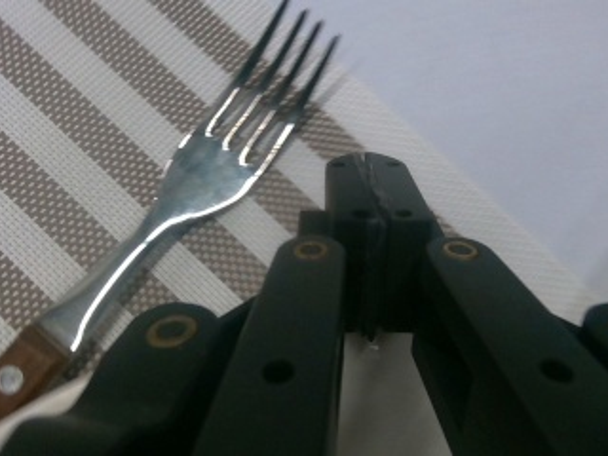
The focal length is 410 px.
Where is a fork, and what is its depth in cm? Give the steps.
Location: (227, 152)
Endpoints: (10, 411), (318, 32)
Apparent size = √((318 − 10)² + (411 − 32)²) = 488 px
Real size ≈ 13.7 cm
Depth = focal length × real size ÷ apparent size = 410 × 13.7 ÷ 488 = 11.5 cm
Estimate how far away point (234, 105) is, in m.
0.126
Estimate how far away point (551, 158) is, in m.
0.131
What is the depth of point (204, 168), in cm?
12.2
